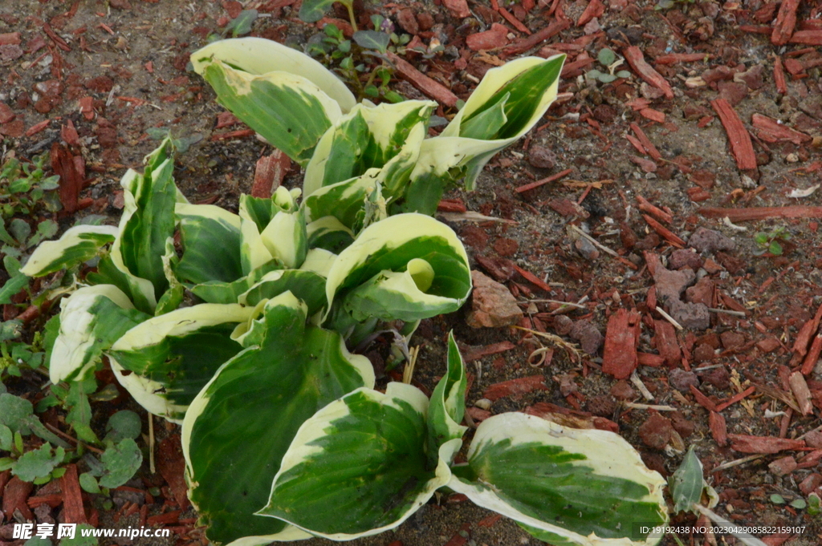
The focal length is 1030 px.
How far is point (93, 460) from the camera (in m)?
0.548
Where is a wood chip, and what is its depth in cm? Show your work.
Pixel: (762, 443)
Edges: (730, 442), (805, 445)
Span in the image = √((805 − 730)² + (445 − 442)²) = 75 px
True span ≈ 4.0 cm
Distance = focal length × true span / span in the image = 1030 × 4.0 / 75 = 54.9 cm
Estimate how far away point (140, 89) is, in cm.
68.6
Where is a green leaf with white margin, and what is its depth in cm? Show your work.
Pixel: (262, 418)
Edges: (207, 534), (306, 309)
Span in the image = √((306 − 207)² + (534 − 309)²) = 246 px
True span ≈ 11.7 cm
Distance = focal length × true span / span in the image = 1030 × 11.7 / 246 = 49.0 cm
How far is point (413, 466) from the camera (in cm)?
51.0
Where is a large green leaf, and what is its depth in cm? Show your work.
Pixel: (360, 465)
Edges: (261, 514), (425, 420)
Span in the image = √((425 − 261)² + (514 − 420)²) = 189 px
True span ≈ 8.8 cm
Distance = focal length × true span / span in the image = 1030 × 8.8 / 189 = 48.0 cm
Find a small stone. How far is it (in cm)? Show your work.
Pixel: (491, 304)
Edges: (471, 272), (509, 325)
Span in the image = √((509 − 471)² + (325 − 272)²) = 65 px
True span ≈ 3.8 cm
Distance = focal length × true span / span in the image = 1030 × 3.8 / 65 = 60.2 cm
